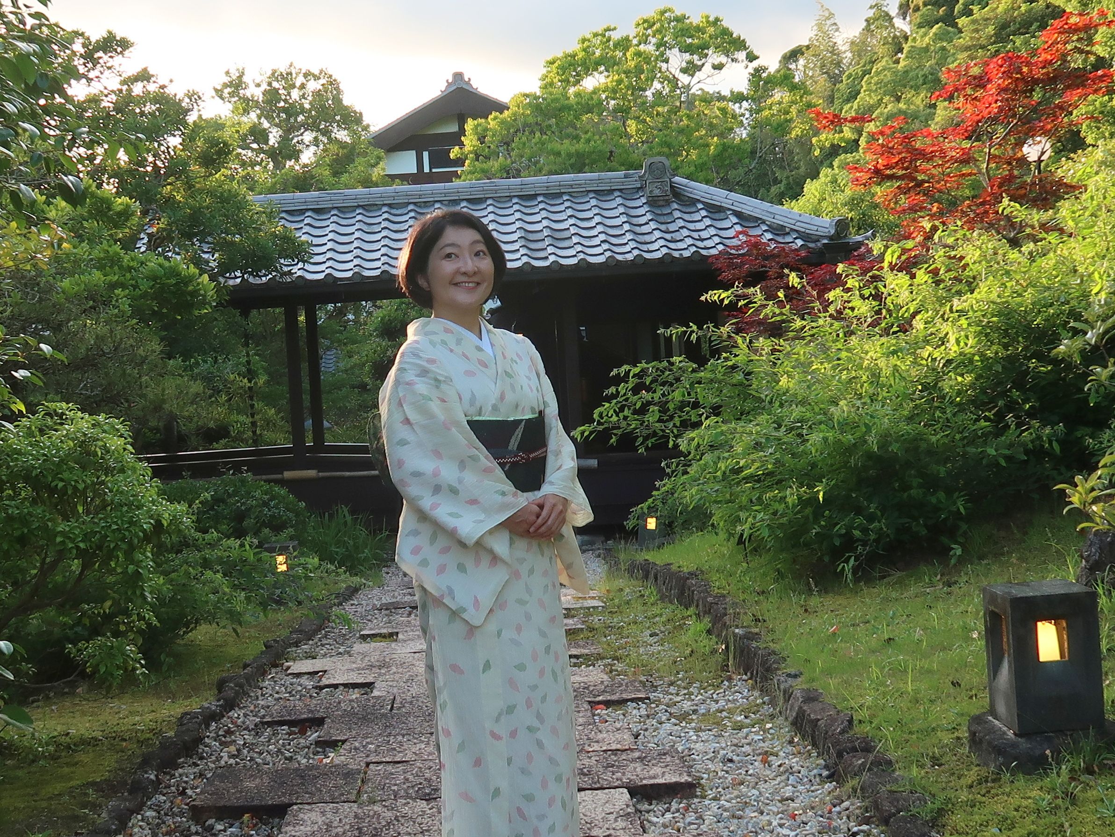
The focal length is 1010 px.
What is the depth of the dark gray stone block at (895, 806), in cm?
298.0
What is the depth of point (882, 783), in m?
3.164
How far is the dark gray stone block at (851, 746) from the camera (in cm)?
350.0
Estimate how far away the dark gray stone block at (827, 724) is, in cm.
378.1
